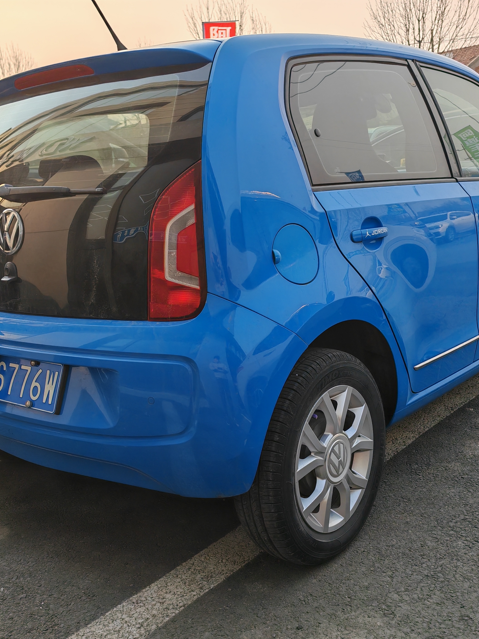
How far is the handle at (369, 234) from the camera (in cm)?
189.4
